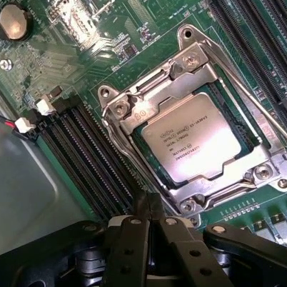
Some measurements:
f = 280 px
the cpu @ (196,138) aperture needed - 4.3 centimeters.
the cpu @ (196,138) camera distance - 15.1 centimeters.
